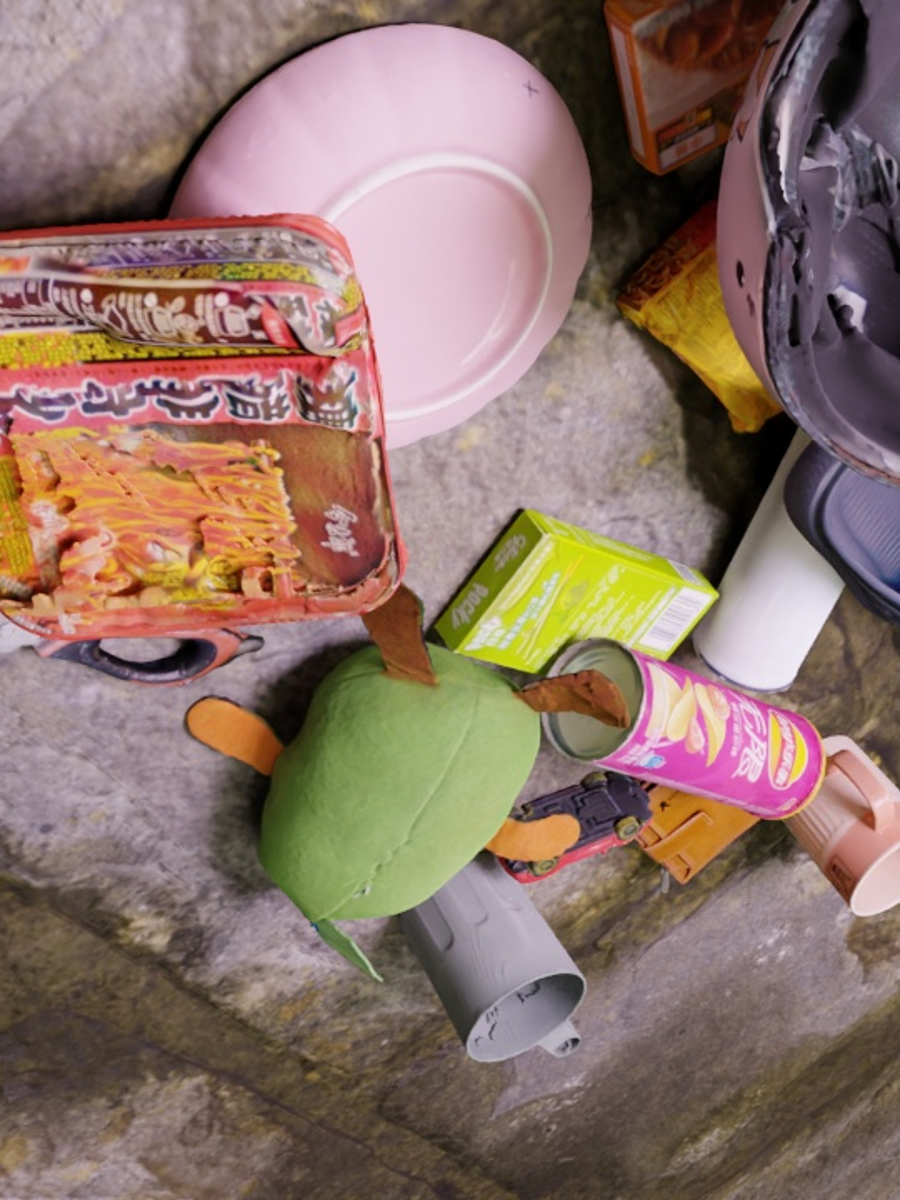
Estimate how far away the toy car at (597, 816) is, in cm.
96.7
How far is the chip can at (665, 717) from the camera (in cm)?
89.5
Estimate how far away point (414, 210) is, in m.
0.606
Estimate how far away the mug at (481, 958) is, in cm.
97.7
